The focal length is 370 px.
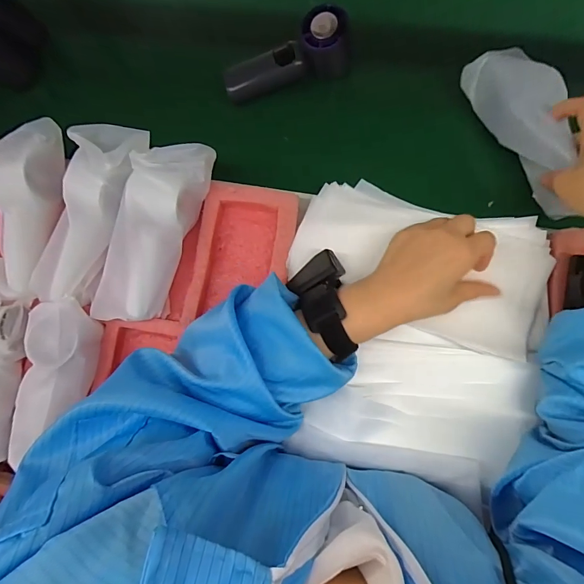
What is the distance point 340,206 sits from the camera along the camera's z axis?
15.51 inches

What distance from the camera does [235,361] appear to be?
0.311m

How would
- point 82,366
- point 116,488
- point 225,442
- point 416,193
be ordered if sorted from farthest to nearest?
1. point 416,193
2. point 82,366
3. point 225,442
4. point 116,488

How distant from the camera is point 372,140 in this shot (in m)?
0.484

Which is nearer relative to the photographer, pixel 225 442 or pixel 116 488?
pixel 116 488

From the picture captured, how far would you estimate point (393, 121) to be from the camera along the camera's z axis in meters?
0.482

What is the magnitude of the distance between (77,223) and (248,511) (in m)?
0.314

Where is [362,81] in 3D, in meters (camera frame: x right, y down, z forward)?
(0.088, -0.262, 0.467)

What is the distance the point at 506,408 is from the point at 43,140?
0.529m

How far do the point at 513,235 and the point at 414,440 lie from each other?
8.92 inches

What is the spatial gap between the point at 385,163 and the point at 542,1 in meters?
1.283

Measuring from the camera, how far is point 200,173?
0.375m

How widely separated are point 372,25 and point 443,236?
301 mm

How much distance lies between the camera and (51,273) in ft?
1.273

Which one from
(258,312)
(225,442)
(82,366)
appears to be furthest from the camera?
(82,366)

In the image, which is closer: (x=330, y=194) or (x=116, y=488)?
(x=116, y=488)

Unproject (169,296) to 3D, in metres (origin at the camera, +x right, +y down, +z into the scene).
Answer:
(-0.134, 0.004, 0.409)

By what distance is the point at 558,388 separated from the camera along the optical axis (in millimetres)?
317

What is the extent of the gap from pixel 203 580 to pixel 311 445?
0.202 m

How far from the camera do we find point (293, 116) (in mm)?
449

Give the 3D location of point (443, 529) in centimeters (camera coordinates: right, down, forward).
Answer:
(10.2, 16.1, 25.4)

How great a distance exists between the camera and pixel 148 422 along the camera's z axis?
293 millimetres

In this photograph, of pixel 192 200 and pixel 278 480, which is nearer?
pixel 278 480
